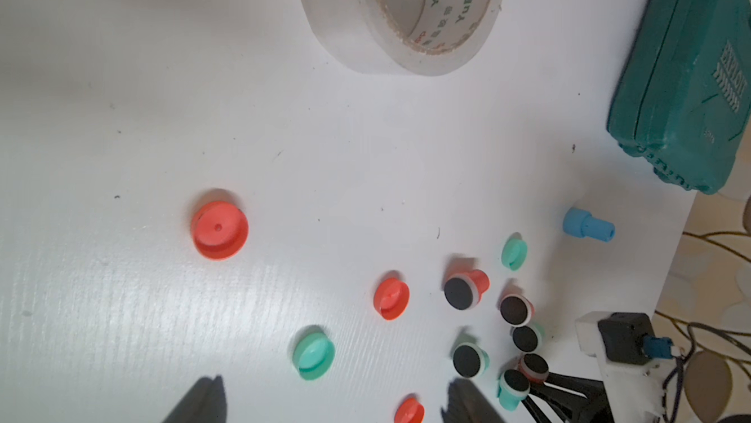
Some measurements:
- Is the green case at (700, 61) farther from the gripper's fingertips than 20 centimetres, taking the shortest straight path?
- yes
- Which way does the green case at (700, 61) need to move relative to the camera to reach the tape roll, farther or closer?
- closer
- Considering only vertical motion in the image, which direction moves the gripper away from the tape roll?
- down
